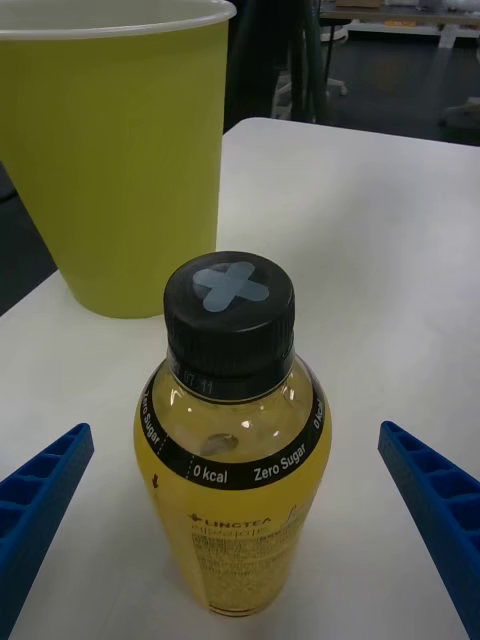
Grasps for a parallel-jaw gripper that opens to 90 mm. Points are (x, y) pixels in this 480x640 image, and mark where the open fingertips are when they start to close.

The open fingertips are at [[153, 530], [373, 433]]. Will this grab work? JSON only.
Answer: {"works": false, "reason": "slips"}

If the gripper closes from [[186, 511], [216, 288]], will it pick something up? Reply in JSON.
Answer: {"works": true}

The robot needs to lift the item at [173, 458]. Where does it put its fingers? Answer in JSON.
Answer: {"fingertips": [[120, 329], [326, 488]]}

